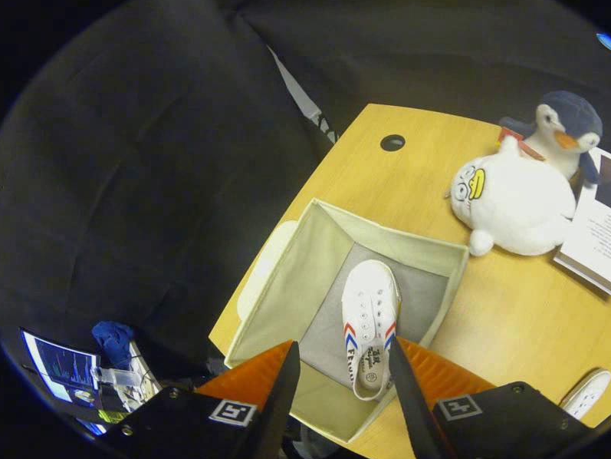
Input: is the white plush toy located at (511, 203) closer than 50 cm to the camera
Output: Yes
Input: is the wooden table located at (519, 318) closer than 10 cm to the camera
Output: No
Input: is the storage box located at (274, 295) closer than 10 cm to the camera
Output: No
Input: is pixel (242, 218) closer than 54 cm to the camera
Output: No
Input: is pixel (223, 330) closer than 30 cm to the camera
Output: No
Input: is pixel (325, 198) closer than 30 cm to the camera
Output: No
